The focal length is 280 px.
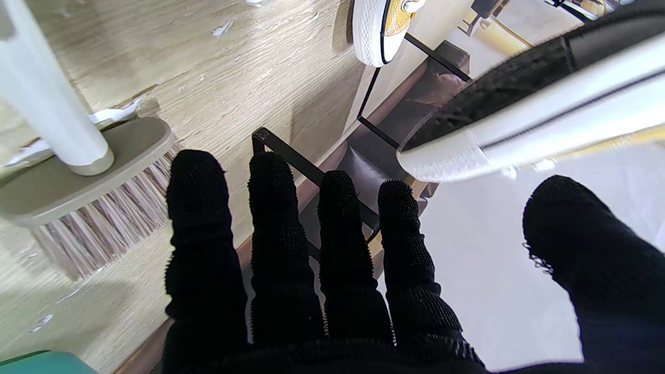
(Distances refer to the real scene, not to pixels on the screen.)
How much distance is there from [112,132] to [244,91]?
103mm

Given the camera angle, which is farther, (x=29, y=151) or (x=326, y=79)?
(x=326, y=79)

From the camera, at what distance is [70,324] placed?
0.739ft

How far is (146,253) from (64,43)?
0.201 meters

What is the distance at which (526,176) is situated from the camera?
0.602 metres

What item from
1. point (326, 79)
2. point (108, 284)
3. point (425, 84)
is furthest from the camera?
point (425, 84)

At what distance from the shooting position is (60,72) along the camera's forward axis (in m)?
0.104

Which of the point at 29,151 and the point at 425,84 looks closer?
the point at 29,151

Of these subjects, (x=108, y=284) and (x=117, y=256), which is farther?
(x=108, y=284)

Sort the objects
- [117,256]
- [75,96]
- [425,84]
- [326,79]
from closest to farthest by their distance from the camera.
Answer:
[75,96] → [117,256] → [326,79] → [425,84]

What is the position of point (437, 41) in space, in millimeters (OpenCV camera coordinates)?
(266, -387, 767)

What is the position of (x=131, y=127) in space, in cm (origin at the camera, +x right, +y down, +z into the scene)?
(-11.3, -3.1, 15.3)

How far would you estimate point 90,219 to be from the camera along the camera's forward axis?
0.152 metres

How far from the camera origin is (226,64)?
7.59 inches

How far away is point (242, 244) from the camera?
48.1 centimetres

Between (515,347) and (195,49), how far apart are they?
0.579 m

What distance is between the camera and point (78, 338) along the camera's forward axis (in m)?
0.248

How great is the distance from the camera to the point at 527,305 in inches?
19.00

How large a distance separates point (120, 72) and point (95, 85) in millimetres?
13

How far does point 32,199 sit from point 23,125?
1.24 inches

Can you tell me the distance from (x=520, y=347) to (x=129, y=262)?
553mm

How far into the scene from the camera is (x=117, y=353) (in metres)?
0.337

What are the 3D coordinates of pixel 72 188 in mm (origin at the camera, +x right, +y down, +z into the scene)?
(-122, 2, 128)
